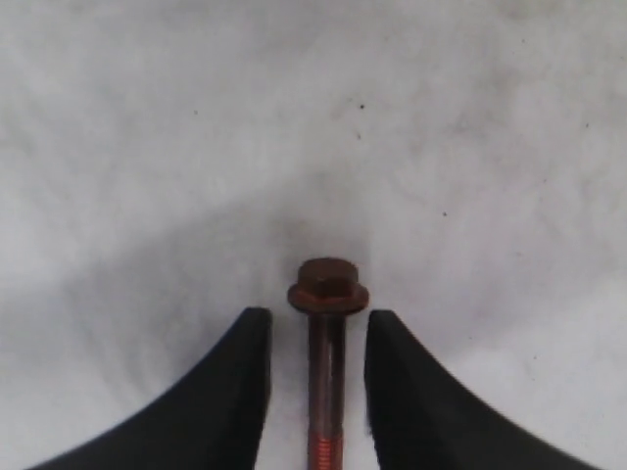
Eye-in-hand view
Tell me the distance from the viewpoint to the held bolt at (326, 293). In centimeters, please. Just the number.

11.4

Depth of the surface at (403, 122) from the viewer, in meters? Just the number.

0.126

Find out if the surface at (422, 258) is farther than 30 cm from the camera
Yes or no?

no

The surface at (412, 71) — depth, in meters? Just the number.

0.123

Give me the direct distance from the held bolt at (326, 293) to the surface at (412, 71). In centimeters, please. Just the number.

6.0

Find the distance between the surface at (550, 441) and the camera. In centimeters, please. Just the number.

16.3

